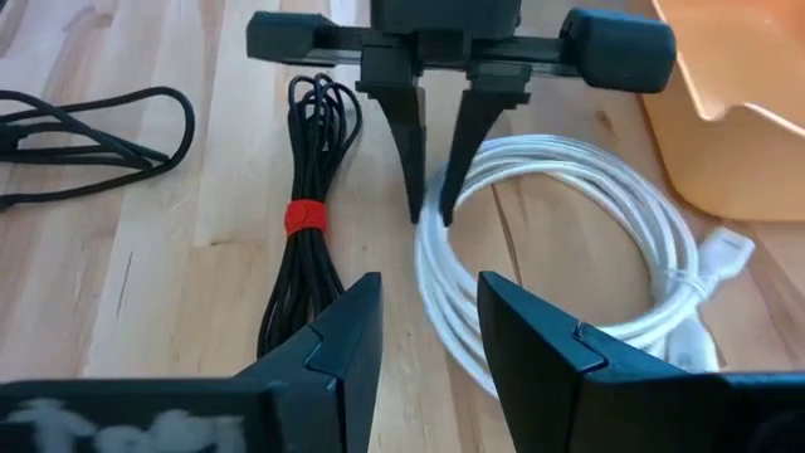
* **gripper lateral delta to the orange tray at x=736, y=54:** Right by 8.7 inches
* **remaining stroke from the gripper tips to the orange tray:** 8.2 inches
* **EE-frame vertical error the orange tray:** Up by 2.6 inches
